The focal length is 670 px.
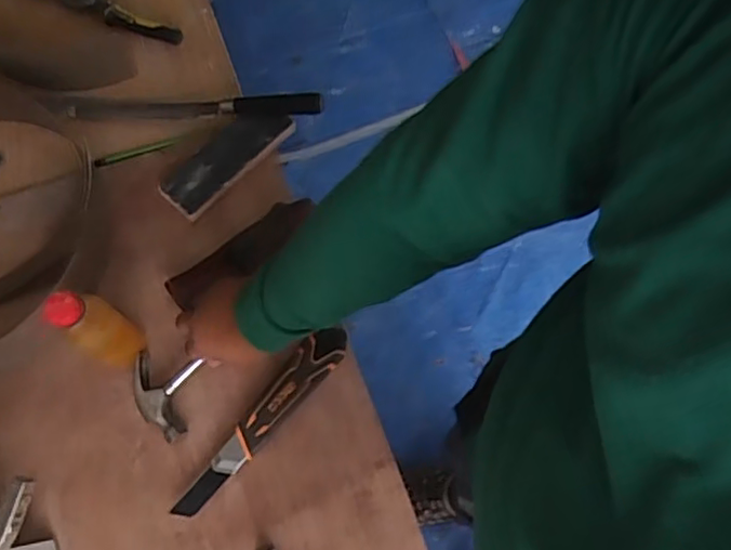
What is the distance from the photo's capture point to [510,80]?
31.1 centimetres

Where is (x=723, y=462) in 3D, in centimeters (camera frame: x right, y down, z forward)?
(11.6, 6.1, 21.8)

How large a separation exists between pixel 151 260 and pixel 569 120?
1.889 feet

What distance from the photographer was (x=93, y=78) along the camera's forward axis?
0.860m

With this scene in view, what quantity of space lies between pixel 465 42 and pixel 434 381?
2.547 ft

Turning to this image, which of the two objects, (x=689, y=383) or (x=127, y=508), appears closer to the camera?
(x=689, y=383)

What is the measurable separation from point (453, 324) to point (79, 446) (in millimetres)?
812

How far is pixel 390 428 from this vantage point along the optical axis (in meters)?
1.370

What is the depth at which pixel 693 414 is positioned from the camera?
0.223 m

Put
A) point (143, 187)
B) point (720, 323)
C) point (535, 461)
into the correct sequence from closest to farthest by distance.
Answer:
point (720, 323) → point (535, 461) → point (143, 187)

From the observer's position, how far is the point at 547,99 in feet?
0.967

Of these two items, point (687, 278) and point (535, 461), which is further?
point (535, 461)

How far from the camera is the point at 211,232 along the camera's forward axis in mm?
802

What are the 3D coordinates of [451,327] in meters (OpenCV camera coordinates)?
(0.174, 0.106, 1.363)

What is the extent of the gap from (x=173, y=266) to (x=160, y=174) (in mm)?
117

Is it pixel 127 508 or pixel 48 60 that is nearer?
pixel 127 508

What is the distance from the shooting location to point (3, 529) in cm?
58.4

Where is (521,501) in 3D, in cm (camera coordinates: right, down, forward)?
(7.4, 10.8, 31.9)

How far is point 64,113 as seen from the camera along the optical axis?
0.835 meters

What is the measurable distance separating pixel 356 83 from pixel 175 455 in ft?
3.434

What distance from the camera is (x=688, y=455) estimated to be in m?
0.232

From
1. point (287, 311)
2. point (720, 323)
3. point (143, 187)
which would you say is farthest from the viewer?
point (143, 187)

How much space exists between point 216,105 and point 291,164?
0.671m
